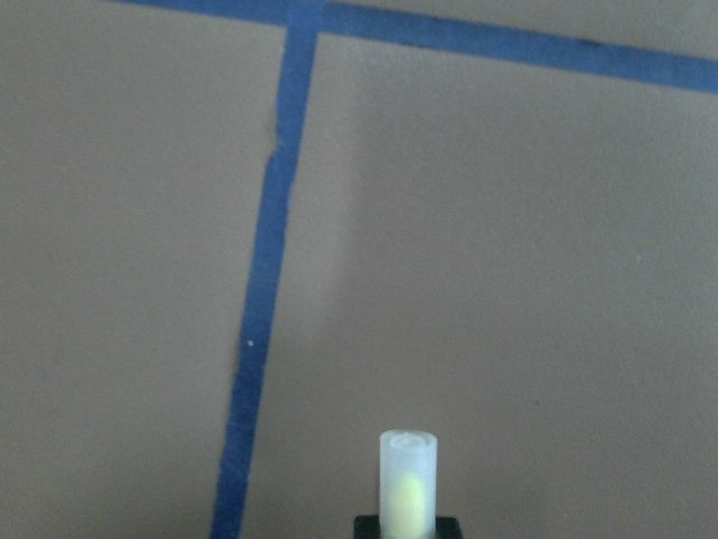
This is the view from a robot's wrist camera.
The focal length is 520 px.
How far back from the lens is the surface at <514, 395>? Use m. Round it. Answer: About 0.17 m.
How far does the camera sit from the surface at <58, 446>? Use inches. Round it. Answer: It's about 7 in away.
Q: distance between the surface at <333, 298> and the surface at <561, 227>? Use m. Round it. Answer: approx 0.08 m
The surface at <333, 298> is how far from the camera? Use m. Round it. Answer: Close to 0.17 m.
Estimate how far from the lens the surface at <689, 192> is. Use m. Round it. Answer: Depth: 0.16 m.
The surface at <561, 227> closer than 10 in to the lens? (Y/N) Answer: Y.
